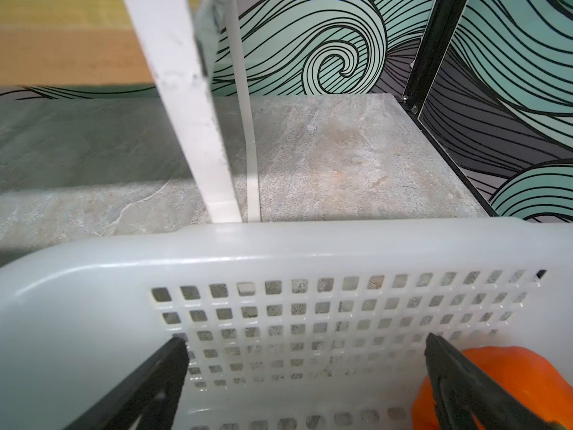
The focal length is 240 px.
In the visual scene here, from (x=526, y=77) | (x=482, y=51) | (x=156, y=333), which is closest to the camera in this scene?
(x=156, y=333)

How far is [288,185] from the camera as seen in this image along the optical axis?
10.33 inches

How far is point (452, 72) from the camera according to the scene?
352 millimetres

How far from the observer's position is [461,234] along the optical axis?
89 mm

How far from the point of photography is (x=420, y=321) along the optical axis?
11.0 centimetres

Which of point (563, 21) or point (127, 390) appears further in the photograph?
point (563, 21)

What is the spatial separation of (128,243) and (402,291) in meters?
0.11

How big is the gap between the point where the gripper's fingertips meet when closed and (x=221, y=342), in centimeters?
3.9

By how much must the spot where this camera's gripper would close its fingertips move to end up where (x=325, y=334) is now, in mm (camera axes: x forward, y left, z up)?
(17, -13, -3)

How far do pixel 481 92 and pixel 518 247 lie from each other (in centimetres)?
32.8

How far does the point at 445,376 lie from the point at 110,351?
0.12m

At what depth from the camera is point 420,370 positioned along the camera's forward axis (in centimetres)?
7.5

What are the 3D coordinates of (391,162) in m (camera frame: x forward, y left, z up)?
(0.286, -0.130, 0.060)

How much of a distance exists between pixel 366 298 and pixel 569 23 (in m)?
0.34

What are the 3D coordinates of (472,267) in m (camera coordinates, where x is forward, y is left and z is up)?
(0.091, -0.074, -0.020)

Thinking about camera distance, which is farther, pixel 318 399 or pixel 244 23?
pixel 244 23

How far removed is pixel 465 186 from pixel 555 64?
141mm

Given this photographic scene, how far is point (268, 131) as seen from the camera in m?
0.33

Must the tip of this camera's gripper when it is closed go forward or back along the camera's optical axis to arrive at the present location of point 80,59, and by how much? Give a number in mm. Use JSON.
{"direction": "back", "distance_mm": 37}

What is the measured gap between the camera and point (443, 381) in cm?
6.7

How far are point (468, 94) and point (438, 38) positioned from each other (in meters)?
0.10

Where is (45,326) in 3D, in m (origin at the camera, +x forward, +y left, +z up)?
(0.081, 0.074, -0.032)

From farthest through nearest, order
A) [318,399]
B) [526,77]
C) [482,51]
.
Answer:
[482,51], [526,77], [318,399]

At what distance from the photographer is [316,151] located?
29.8 centimetres

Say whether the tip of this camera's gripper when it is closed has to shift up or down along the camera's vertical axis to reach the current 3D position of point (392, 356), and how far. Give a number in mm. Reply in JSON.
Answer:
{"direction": "down", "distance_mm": 21}

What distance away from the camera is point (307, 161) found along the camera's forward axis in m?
0.29

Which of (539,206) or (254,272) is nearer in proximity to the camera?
(254,272)
